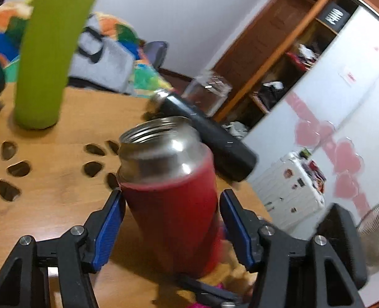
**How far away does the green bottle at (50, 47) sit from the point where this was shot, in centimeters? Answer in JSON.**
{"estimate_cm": 11.5}

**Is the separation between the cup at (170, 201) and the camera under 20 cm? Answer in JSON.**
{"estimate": true}

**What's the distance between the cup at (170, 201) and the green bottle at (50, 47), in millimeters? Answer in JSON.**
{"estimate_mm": 165}

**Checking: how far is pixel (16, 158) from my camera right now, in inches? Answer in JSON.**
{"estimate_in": 5.1}

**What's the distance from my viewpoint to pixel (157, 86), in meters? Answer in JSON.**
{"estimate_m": 0.604}

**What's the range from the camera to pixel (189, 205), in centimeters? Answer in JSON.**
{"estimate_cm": 9.6}

